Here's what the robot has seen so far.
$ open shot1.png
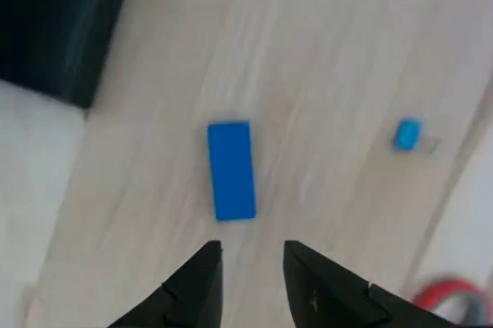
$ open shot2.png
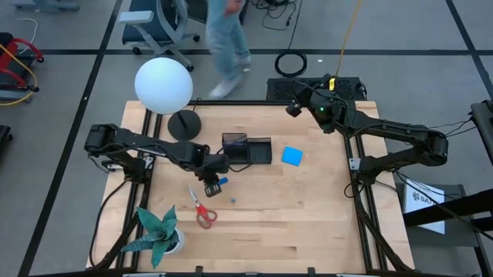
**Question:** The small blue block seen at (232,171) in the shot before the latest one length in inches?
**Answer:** 1.9

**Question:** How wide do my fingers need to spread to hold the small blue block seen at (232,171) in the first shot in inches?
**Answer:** 0.8

